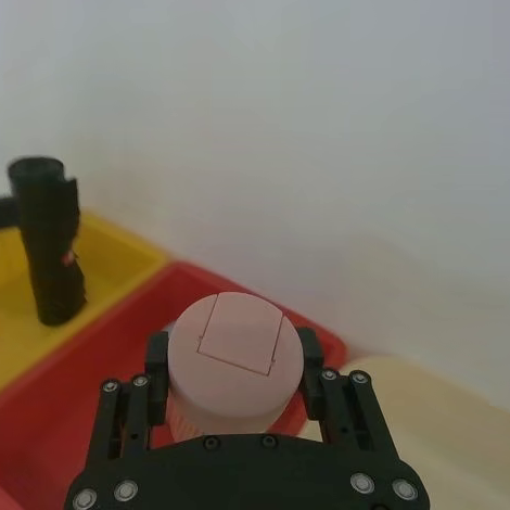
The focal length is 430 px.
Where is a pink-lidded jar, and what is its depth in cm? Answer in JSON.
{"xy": [234, 346], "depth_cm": 15.2}
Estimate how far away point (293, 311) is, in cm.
39.0
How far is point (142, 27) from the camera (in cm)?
35.0
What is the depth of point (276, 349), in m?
0.15
